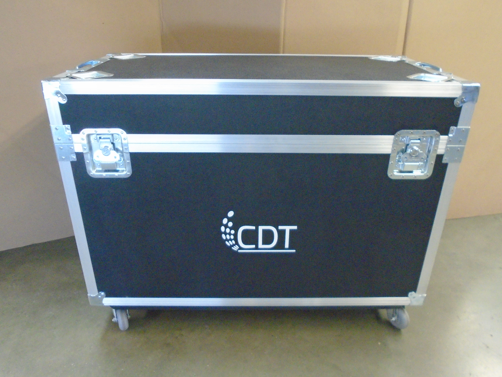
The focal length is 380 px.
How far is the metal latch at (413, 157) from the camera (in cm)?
92.5
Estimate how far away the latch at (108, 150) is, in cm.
91.8
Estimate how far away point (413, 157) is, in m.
0.92
